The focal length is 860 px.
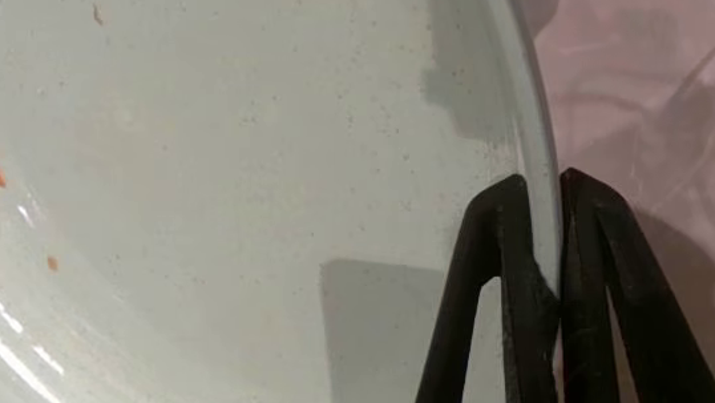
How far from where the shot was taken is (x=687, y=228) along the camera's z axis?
0.69 meters

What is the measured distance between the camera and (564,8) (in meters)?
0.76

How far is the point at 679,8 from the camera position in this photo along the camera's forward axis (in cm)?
73.9

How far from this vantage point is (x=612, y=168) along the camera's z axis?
28.08 inches

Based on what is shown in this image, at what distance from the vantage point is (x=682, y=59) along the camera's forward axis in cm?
72.7

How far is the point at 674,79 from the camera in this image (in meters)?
0.72

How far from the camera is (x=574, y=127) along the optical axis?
28.70 inches

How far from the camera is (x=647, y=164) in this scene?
27.88 inches
